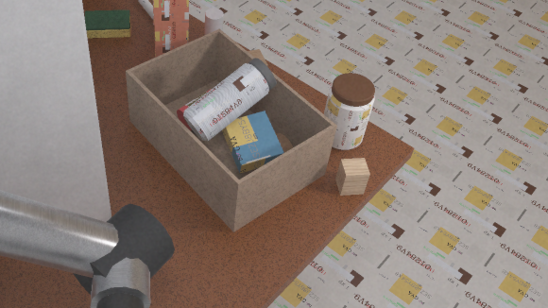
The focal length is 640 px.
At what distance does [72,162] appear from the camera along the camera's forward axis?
2.826ft

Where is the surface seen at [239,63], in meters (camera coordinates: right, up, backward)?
(-0.062, 0.162, -1.140)

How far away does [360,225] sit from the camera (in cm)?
186.1

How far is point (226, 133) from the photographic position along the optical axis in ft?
3.373

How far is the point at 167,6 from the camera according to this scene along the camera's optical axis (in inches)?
42.34

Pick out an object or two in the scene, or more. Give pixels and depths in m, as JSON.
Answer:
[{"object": "jar", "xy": [350, 109], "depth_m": 1.067}, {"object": "sponge", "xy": [108, 24], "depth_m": 1.275}]

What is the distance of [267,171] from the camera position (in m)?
0.952

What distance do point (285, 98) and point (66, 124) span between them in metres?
0.399

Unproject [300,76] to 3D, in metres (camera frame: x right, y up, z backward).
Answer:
(0.094, 0.276, -2.266)

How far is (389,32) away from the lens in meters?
2.485

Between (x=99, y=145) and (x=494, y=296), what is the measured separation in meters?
1.273

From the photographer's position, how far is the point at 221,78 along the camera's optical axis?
121.4cm

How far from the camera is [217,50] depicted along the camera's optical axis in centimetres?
117.5
